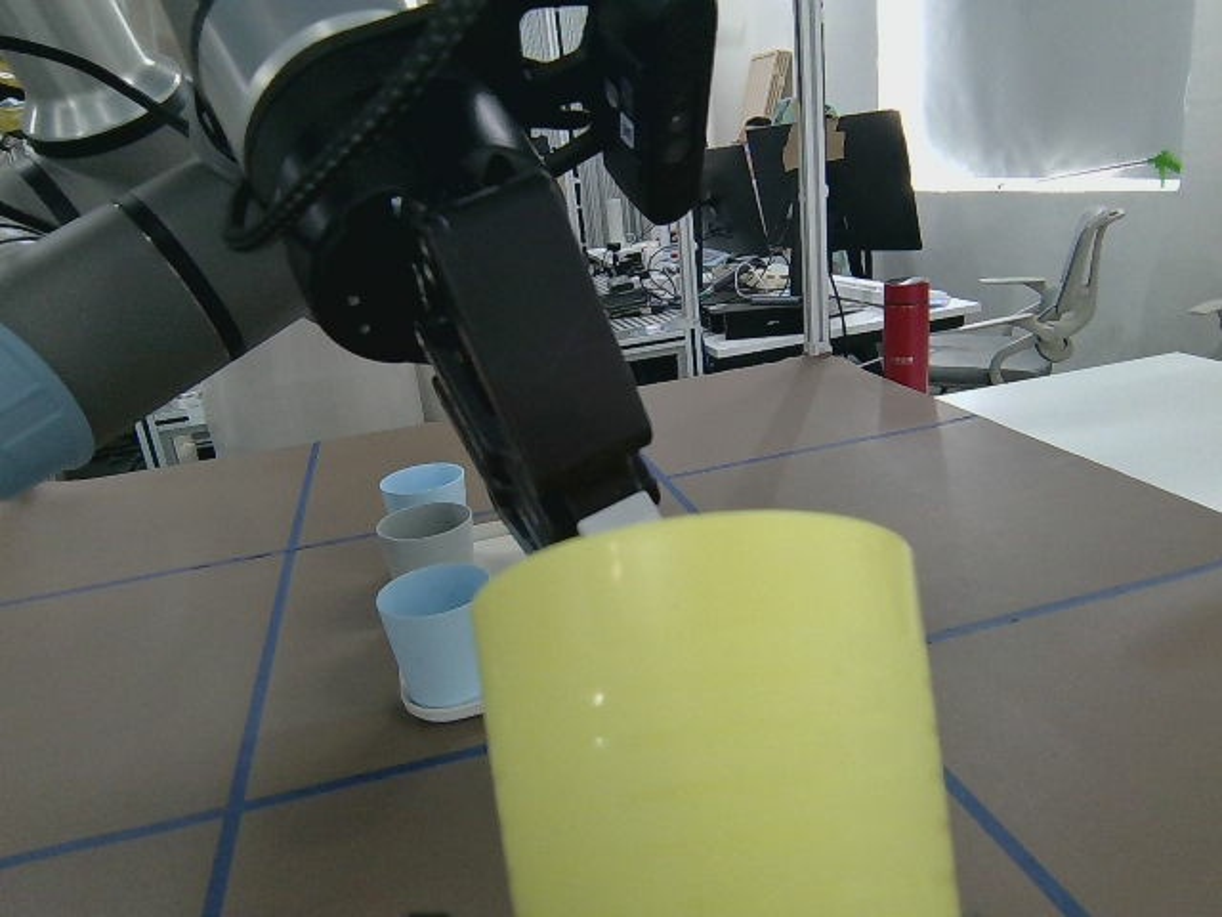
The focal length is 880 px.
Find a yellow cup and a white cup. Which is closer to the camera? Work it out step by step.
Yellow cup: pixel (711, 702), depth ~ 15.1 cm
White cup: pixel (417, 535), depth ~ 73.4 cm
Compare the depths: 15.1 < 73.4
Answer: yellow cup
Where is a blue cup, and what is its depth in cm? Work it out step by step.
Pixel: (422, 602)
Edges: (432, 566), (432, 707)
Span in pixels = 707 - 566 = 141 px
Real span ~ 9.5 cm
Depth = focal length * real span / span in pixels = 880 * 9.5 / 141 = 59.3 cm
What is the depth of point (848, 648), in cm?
15.9
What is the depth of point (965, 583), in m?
0.690
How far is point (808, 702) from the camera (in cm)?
15.4
